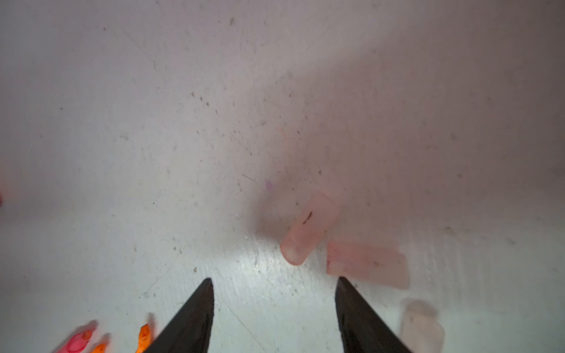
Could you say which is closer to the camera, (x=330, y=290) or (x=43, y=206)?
(x=330, y=290)

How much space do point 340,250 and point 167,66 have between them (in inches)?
5.67

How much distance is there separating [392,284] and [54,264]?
280 mm

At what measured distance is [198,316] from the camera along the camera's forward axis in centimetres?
7.5

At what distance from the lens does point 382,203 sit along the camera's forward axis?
3.86 inches

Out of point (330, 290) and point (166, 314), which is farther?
point (166, 314)

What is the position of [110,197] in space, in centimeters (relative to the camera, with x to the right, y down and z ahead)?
(-12.3, 1.6, 15.2)

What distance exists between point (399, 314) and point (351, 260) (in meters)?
0.04

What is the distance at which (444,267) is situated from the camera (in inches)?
3.71

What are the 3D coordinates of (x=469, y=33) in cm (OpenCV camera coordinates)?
(8.1, -5.4, 8.1)

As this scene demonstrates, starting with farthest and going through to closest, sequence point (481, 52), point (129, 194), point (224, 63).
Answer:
point (129, 194), point (224, 63), point (481, 52)

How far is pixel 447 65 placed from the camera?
3.31 inches

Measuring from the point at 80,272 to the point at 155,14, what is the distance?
20.6cm

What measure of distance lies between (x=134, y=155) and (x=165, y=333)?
0.12 m

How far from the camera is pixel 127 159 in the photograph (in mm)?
141

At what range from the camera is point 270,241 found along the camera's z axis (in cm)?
11.8

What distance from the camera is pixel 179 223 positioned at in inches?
5.36

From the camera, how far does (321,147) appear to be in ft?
0.34

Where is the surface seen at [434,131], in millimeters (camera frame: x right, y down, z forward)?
(73, -18, 88)

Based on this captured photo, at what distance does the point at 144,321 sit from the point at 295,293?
13.1 centimetres

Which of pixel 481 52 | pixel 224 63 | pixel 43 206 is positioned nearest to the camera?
pixel 481 52

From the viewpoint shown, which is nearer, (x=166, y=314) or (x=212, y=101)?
(x=212, y=101)

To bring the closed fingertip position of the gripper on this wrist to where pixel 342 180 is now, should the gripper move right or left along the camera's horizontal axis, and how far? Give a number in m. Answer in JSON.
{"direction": "right", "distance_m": 0.038}

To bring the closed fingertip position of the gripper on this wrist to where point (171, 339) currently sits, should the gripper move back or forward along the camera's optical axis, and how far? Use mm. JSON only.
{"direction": "back", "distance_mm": 33}

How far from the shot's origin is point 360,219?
4.01 inches

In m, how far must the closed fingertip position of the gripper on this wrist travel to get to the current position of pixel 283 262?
0.03

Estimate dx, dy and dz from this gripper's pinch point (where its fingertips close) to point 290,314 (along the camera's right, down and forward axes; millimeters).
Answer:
(13, 29, 27)
